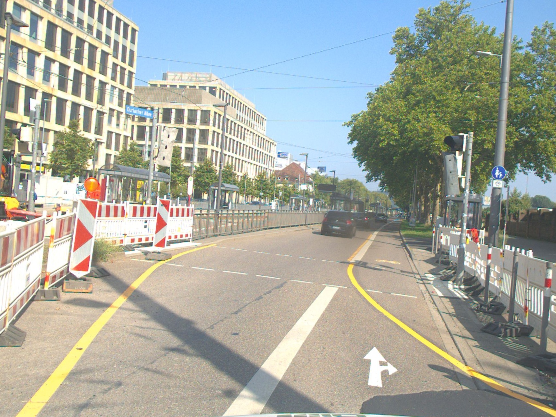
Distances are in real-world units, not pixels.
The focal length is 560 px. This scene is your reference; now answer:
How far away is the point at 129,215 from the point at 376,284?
6.07 meters

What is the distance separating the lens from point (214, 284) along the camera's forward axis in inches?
351

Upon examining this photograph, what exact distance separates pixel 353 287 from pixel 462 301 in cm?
184

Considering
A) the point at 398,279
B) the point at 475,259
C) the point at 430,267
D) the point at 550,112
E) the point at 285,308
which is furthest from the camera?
the point at 550,112

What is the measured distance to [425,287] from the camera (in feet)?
35.8

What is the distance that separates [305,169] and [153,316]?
103 feet

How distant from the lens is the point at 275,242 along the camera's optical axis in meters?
18.9

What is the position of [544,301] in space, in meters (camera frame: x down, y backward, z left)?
(1.18, -7.38, -3.55)

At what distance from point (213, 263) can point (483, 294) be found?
517 centimetres

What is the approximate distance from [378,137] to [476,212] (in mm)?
13926

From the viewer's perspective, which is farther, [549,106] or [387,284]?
[549,106]

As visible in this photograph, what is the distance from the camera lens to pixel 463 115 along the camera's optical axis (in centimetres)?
4087

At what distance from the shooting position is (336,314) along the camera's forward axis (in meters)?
7.35

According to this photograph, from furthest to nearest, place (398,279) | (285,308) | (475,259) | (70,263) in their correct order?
(475,259) → (398,279) → (70,263) → (285,308)

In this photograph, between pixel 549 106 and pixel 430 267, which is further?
pixel 549 106

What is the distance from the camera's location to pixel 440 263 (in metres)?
16.8

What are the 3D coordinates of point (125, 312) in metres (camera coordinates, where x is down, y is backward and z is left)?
(1.13, -6.44, 1.73)

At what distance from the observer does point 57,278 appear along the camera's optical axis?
7.76 meters

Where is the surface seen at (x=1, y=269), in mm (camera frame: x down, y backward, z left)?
(501, -4864, 2367)

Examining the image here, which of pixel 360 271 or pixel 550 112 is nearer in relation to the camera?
pixel 360 271

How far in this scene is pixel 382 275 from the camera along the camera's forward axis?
12172mm

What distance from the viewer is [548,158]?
46.6 m

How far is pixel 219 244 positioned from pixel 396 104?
1146 inches
